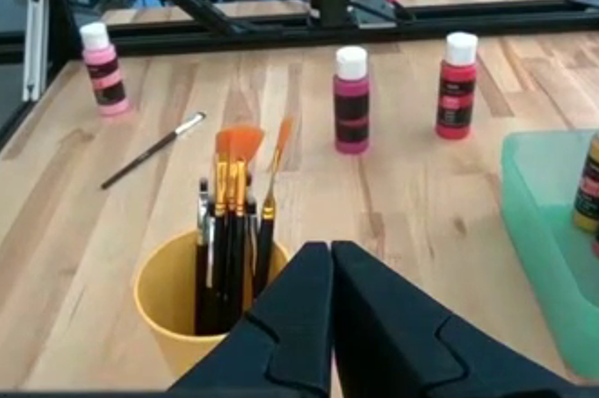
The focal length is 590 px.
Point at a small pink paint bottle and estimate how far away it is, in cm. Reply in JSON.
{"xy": [100, 58], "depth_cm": 62.1}
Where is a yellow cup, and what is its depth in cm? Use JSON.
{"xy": [165, 281], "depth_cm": 32.2}
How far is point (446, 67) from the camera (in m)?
0.539
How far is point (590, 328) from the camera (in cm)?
31.9
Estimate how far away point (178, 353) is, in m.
0.254
